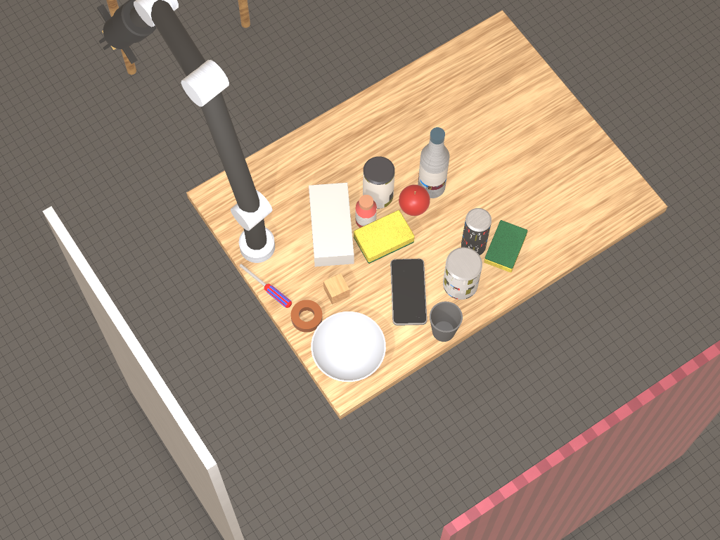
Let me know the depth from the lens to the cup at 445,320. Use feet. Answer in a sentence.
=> The cup at 445,320 sits about 9.1ft away.
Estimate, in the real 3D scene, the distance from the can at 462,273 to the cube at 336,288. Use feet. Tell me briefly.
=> Somewhere around 0.9ft.
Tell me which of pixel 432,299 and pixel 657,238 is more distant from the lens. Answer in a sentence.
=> Pixel 657,238 is the farther one.
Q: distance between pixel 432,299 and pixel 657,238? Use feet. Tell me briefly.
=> Just about 4.2ft.
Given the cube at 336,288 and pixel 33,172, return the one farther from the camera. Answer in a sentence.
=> Pixel 33,172 sits farther back.
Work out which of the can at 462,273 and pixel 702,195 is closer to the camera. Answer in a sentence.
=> The can at 462,273 is nearer.
